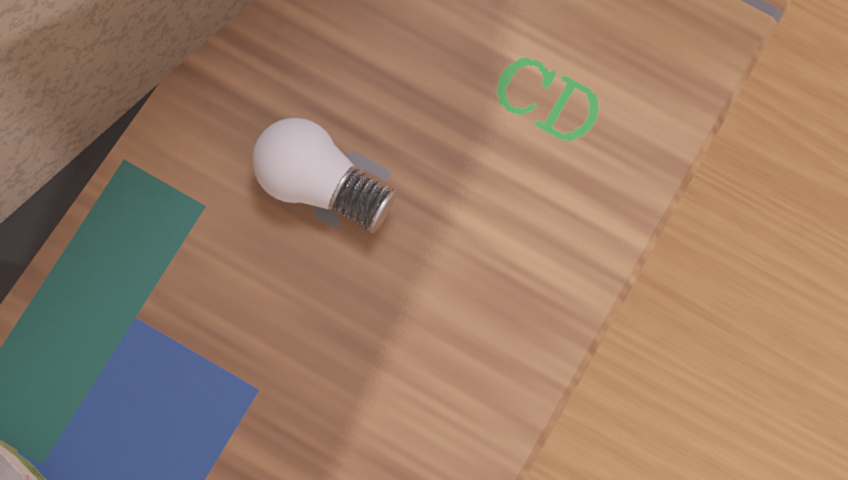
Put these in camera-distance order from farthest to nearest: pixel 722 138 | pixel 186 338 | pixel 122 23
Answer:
1. pixel 722 138
2. pixel 186 338
3. pixel 122 23

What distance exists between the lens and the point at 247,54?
1.201 ft

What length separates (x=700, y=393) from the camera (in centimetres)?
118.0

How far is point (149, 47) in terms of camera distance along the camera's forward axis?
34.4cm

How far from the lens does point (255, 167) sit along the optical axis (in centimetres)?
34.5

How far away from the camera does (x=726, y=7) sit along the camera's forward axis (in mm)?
370

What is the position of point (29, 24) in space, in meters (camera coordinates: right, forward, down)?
(-0.078, 0.293, -0.043)

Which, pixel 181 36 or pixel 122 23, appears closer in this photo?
pixel 122 23

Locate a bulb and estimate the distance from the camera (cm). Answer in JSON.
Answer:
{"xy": [317, 173], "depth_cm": 34.1}

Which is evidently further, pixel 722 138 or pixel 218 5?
pixel 722 138

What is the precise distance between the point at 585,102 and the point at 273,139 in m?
0.079

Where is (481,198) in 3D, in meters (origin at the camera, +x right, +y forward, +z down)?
(0.014, 0.357, -0.010)

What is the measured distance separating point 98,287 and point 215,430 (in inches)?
1.76

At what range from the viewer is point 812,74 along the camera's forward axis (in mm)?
1246

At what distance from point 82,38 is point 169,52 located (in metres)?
0.042

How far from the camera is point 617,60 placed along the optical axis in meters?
0.366

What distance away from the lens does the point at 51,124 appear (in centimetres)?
33.5
